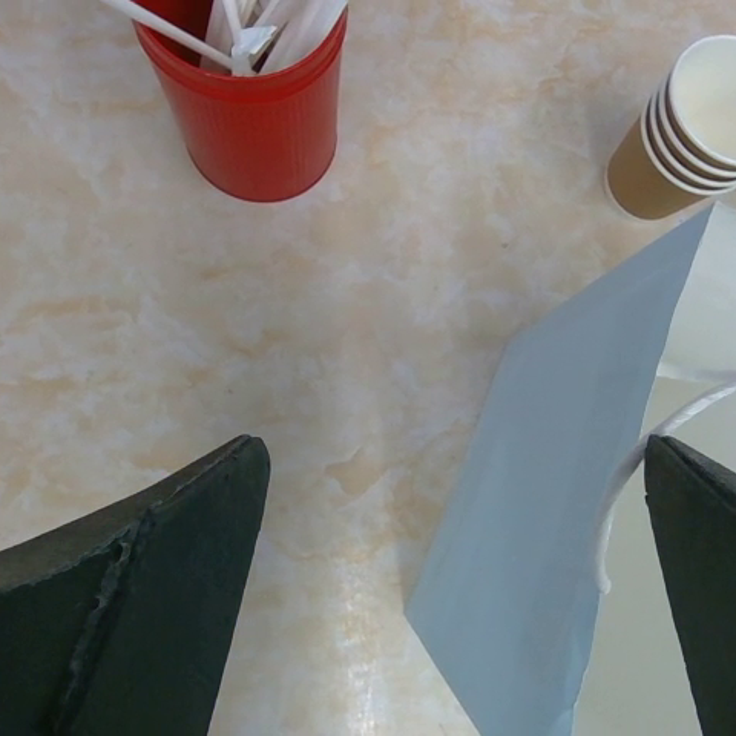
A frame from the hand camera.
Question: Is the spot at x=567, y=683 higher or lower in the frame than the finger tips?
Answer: lower

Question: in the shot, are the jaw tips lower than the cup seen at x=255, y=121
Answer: yes

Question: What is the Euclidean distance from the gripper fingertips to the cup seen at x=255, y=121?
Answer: 285 mm

